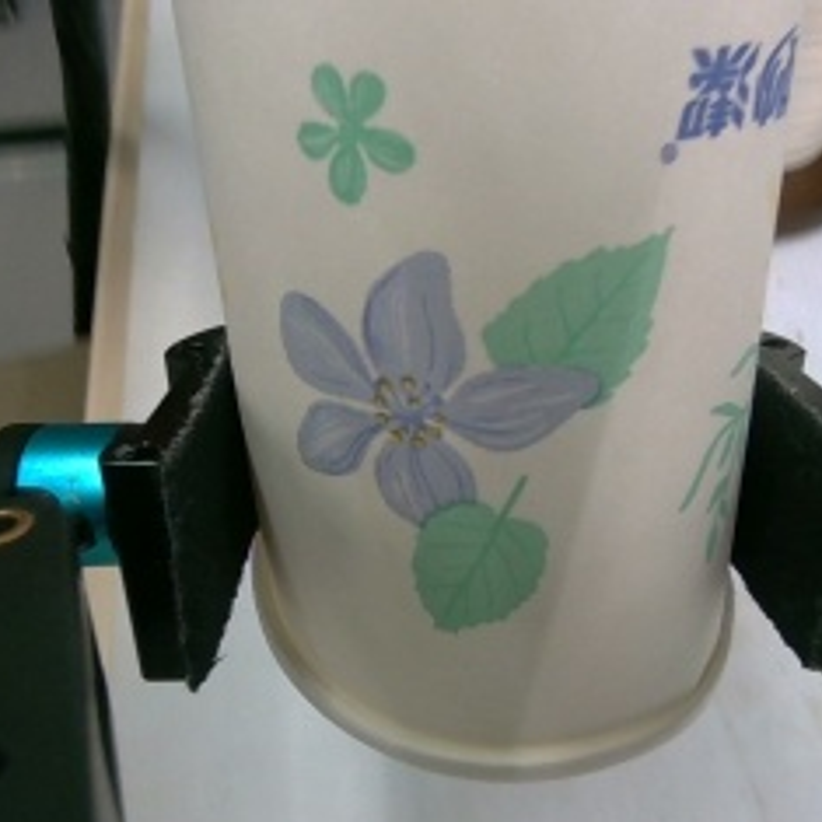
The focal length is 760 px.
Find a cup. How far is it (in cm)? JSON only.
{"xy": [463, 264], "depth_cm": 6.5}
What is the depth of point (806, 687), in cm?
17.8
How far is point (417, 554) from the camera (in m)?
0.079
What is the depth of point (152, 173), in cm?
30.3
